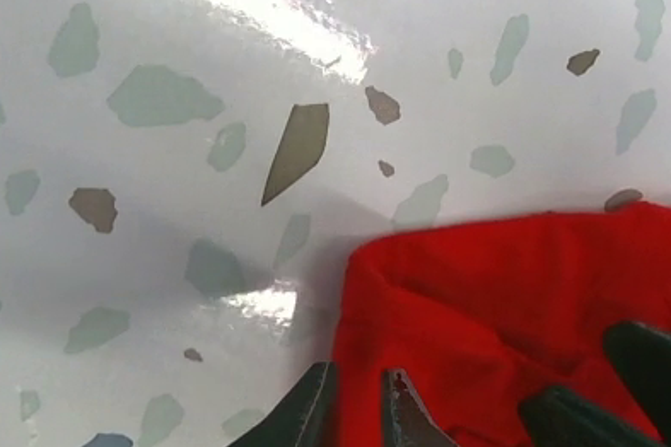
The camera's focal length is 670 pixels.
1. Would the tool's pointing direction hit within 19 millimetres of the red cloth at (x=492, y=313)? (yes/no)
no
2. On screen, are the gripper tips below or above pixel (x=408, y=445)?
above
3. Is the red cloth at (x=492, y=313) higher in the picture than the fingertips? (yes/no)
yes
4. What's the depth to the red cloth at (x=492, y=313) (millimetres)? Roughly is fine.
188 millimetres
